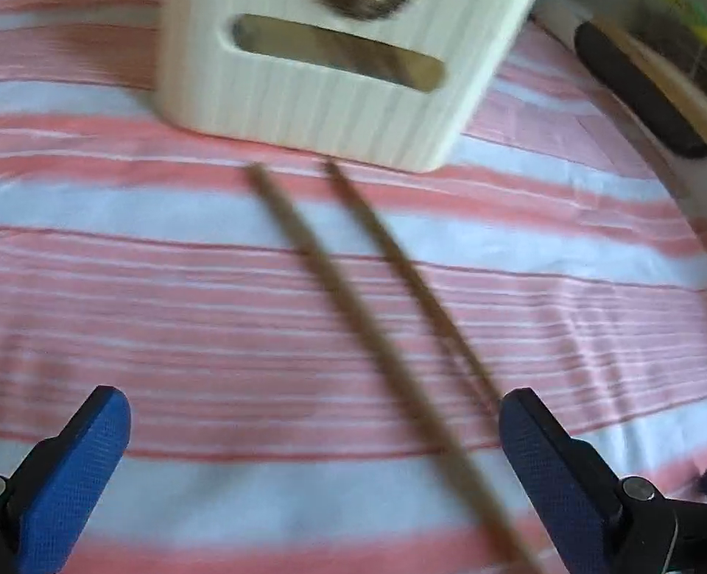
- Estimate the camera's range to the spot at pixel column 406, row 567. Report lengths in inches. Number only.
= 4.8
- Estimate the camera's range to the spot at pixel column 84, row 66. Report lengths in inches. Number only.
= 8.2
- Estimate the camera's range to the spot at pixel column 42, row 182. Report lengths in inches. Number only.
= 6.2
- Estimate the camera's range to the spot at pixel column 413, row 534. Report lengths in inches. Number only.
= 5.1
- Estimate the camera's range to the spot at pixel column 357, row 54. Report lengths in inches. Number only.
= 6.9
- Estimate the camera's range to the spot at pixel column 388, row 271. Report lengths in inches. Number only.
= 7.4
